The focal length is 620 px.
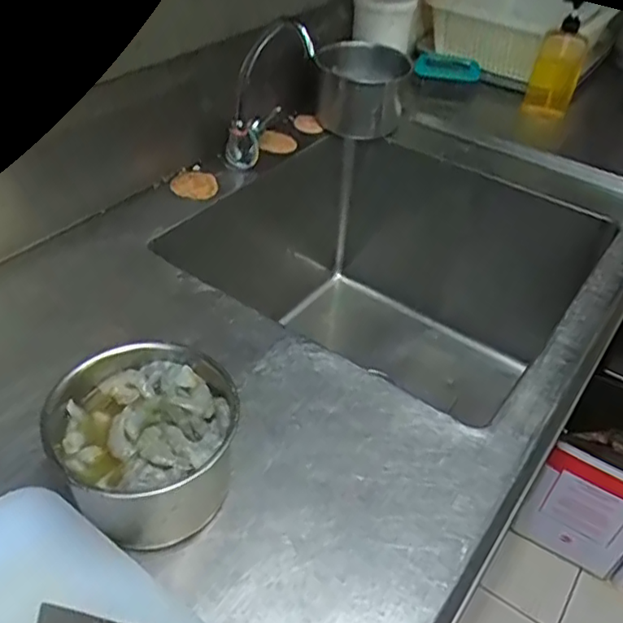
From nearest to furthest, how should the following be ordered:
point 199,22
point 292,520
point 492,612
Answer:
point 292,520 → point 199,22 → point 492,612

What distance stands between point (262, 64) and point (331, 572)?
0.835 meters

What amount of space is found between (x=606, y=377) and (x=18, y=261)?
116.4cm

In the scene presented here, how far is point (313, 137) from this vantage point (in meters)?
1.187

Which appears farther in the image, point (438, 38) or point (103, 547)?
point (438, 38)

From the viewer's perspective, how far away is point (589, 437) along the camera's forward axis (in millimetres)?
1231

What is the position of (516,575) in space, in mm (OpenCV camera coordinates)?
(438, 562, 1329)

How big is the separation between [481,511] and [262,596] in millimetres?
213

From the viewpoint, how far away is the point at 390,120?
1.180m

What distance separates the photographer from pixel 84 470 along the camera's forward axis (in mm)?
504

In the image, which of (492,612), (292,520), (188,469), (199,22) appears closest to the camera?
(188,469)

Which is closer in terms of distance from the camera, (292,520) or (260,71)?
(292,520)

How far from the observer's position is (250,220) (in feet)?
4.355

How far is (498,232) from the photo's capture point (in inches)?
47.34

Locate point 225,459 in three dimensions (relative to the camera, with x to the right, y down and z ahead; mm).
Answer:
(-83, 143, 603)

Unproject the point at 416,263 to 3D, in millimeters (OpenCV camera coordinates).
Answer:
(244, -111, 1459)

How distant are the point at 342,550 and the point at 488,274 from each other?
928mm

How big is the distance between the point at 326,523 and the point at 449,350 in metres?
0.728

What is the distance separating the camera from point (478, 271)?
1356 millimetres

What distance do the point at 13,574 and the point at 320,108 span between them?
35.92 inches

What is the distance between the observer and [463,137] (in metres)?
1.168

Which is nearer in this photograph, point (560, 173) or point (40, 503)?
point (40, 503)

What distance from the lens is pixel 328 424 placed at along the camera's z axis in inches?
25.57
